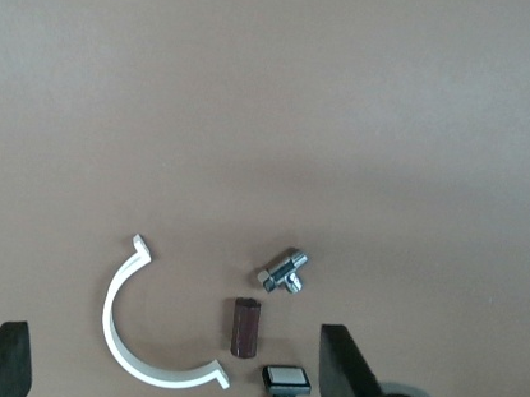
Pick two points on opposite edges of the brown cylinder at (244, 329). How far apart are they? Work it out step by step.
Physical size ≈ 6.7 cm
Edge pixels: (243, 358), (247, 298)
Apparent size = sqrt((247 - 243)^2 + (358 - 298)^2) = 60 px
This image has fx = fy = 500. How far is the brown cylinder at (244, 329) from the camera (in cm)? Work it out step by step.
Distance from the camera = focal length * physical size / apparent size = 500 * 6.7 / 60 = 55.8 cm
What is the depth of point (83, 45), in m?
0.52
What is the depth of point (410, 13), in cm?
54.7
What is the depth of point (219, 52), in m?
0.53
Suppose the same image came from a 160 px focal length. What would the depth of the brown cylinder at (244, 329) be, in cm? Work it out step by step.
Distance from the camera = focal length * physical size / apparent size = 160 * 6.7 / 60 = 17.9 cm
